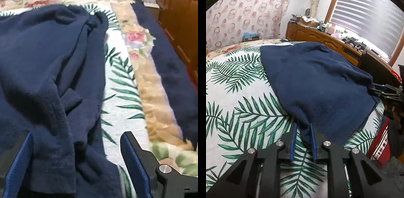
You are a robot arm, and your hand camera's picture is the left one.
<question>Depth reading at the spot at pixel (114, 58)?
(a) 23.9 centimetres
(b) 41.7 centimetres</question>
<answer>(a)</answer>
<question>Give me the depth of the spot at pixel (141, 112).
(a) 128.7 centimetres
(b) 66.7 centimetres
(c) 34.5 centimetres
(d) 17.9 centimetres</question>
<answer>(d)</answer>
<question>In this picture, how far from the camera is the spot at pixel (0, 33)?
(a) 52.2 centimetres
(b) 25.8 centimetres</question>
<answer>(b)</answer>
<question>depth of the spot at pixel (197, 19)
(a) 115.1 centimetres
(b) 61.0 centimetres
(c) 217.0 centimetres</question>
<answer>(a)</answer>
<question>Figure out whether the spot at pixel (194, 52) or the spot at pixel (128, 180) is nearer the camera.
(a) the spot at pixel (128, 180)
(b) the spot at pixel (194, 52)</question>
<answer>(a)</answer>
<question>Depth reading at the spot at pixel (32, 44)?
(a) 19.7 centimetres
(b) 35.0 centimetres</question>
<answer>(a)</answer>
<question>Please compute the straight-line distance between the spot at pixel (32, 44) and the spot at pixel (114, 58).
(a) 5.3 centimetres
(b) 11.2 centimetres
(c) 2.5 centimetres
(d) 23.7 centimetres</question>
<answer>(b)</answer>
